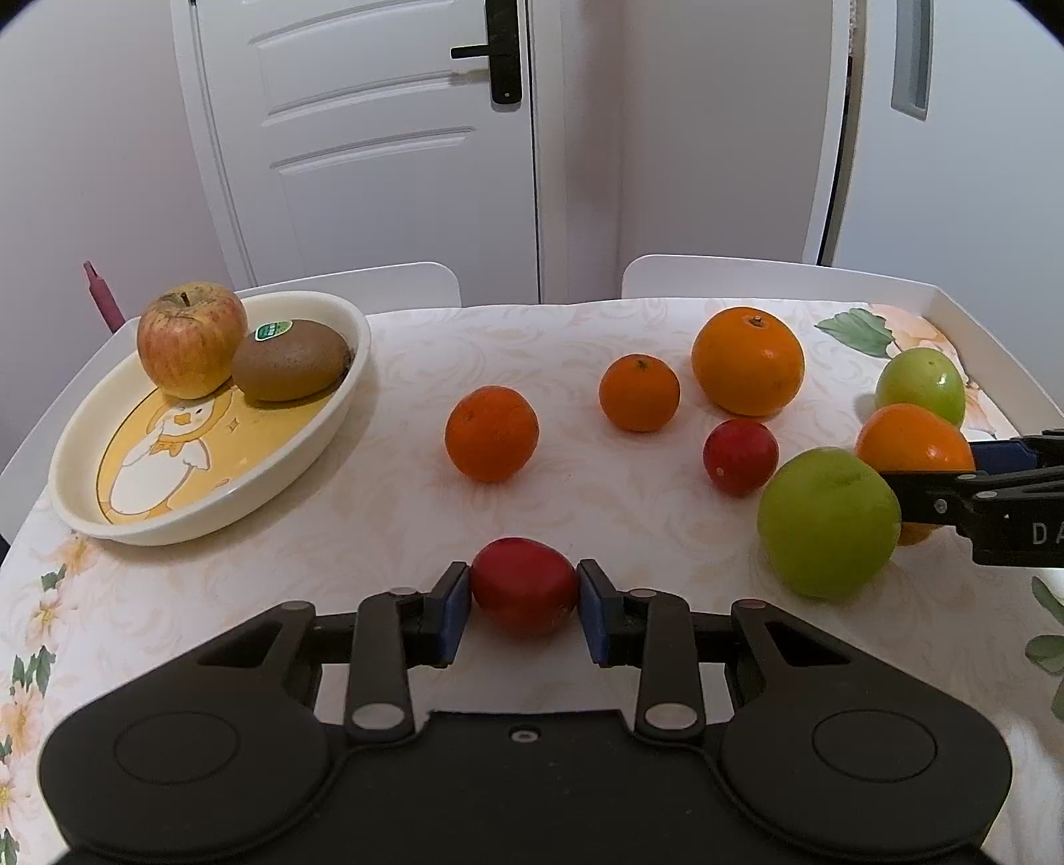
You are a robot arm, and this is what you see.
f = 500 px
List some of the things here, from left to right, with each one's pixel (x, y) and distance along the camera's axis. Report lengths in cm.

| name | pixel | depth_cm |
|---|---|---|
| white yellow plate | [135, 464] | 21.4 |
| red and yellow apple | [189, 337] | 21.4 |
| brown kiwi | [294, 359] | 22.2 |
| green apple | [828, 522] | 13.6 |
| green apple | [926, 378] | 18.1 |

